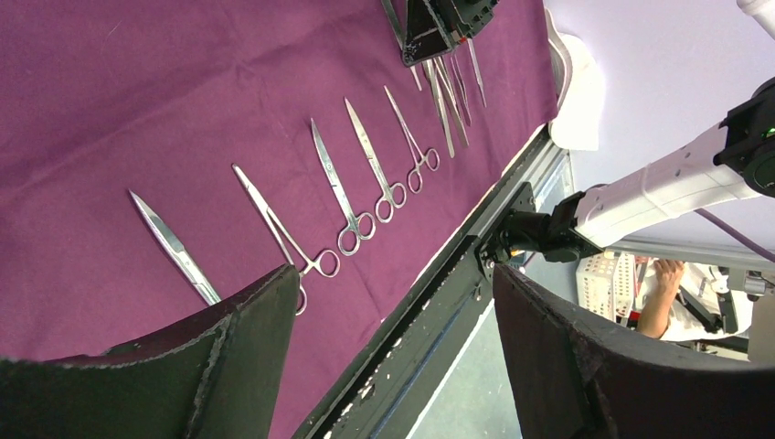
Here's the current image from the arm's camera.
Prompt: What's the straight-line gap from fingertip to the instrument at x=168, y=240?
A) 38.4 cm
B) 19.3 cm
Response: B

